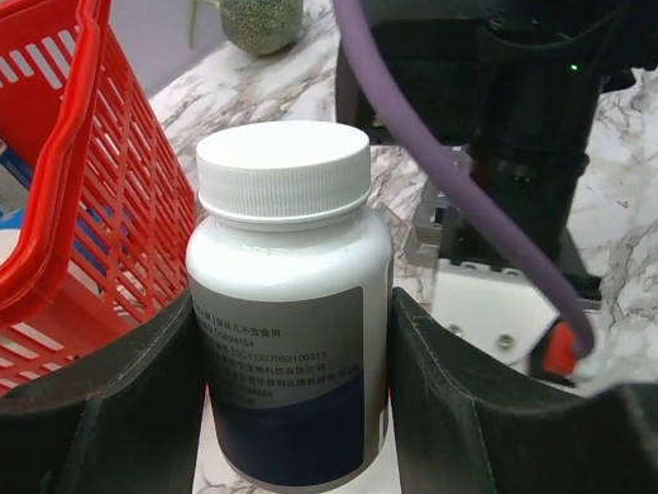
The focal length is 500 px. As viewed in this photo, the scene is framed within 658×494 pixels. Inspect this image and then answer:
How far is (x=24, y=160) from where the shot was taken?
0.478m

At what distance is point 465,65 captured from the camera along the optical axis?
0.673 ft

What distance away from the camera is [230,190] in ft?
0.313

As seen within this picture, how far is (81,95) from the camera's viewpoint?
0.883 feet

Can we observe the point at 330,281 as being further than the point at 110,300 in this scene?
No

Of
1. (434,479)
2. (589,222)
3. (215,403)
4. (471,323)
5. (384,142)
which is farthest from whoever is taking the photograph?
(589,222)

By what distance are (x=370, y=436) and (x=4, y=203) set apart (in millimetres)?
490

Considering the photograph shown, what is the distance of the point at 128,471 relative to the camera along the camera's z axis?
0.273ft

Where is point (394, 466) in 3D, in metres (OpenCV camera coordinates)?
(0.045, 0.152, 0.348)

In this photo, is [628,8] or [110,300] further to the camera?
[110,300]

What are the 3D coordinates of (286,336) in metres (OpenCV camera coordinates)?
(-0.009, 0.018, 0.103)

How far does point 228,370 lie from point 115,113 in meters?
0.314

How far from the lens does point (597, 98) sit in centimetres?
21.6

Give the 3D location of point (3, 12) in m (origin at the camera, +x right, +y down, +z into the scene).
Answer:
(-0.265, -0.191, 0.389)

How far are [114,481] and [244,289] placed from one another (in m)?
0.040

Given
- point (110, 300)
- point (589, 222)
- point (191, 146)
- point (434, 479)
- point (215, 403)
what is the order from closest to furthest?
point (434, 479), point (215, 403), point (110, 300), point (589, 222), point (191, 146)

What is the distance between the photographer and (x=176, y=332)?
0.354 ft

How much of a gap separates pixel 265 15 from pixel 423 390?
24.32 inches

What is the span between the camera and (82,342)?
0.865 feet

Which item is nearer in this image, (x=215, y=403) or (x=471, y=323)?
(x=215, y=403)

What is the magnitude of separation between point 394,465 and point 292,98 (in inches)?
17.50

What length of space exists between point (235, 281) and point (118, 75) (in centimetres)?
35.5

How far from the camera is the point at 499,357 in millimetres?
194
